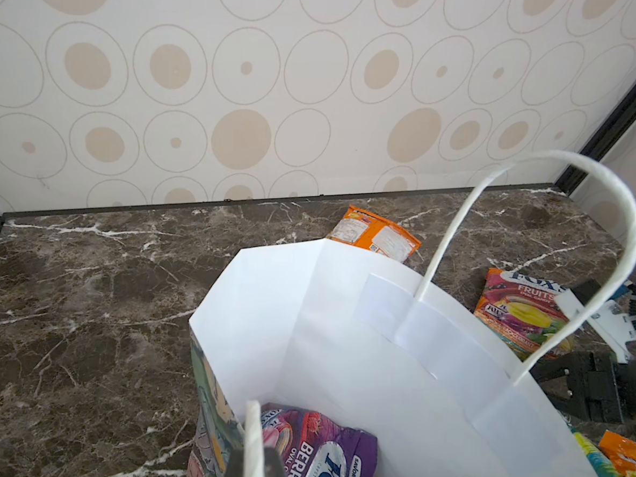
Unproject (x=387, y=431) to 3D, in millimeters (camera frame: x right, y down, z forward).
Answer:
(52, 144, 292)

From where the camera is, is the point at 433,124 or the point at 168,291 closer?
the point at 168,291

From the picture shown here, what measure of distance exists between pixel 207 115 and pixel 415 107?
14.62 inches

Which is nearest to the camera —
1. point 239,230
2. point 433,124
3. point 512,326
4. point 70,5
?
point 70,5

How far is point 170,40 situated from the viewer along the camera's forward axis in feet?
1.581

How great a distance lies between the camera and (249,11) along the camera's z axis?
1.636 ft

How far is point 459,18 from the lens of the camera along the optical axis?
616 mm

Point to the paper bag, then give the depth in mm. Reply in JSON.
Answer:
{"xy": [412, 387], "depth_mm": 258}

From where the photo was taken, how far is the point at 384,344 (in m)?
0.258

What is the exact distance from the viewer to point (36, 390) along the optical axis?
1.170 feet

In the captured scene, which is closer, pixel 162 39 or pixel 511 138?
pixel 162 39

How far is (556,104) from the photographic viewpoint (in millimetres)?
806

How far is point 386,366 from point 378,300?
0.172 feet

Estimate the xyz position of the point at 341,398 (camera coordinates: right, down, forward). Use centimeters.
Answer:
(1.8, 13.0, 31.3)

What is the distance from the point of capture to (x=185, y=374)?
415mm

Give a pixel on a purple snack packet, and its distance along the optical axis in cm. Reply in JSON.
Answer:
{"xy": [326, 476], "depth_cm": 30.9}

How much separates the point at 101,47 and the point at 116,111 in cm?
8.6

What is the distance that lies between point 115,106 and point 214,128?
0.502 ft

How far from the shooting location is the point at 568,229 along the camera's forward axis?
0.807 metres
